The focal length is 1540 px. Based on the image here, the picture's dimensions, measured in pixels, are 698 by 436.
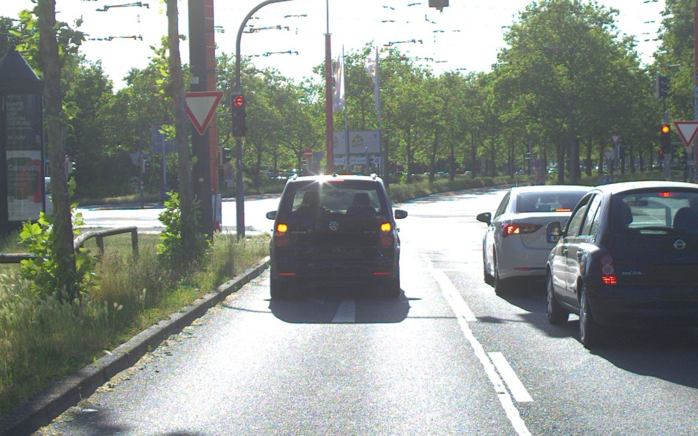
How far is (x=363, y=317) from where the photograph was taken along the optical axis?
17.3 m

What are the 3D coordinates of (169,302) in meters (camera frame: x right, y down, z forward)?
(-1.96, 0.91, 16.83)

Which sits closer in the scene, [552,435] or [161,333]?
[552,435]

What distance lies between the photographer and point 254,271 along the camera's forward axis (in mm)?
23424

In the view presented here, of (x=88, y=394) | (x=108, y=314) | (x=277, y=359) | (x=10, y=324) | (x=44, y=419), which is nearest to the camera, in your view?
(x=44, y=419)

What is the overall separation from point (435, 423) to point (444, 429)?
307mm

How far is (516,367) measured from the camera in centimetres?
1267

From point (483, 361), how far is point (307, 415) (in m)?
3.46

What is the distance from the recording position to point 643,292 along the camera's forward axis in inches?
537

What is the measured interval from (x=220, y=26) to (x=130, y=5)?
64.3 feet

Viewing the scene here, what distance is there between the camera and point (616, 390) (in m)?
11.5

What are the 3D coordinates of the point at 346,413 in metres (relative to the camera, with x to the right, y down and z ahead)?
(-0.02, 1.28, 10.18)

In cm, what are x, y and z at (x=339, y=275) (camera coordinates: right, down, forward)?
(-13, 73, 1982)

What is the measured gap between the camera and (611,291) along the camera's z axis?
13752 millimetres

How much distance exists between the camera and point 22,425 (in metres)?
8.87

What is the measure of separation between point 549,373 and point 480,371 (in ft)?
1.93

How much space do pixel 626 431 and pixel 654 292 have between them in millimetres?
4317

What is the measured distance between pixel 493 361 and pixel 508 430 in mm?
3688

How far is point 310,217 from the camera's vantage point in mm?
19874

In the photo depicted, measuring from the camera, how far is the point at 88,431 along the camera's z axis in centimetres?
953

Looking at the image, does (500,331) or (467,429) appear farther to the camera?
(500,331)

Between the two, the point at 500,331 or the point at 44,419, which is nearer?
the point at 44,419

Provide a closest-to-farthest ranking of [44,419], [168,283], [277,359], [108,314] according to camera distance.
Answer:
[44,419]
[277,359]
[108,314]
[168,283]
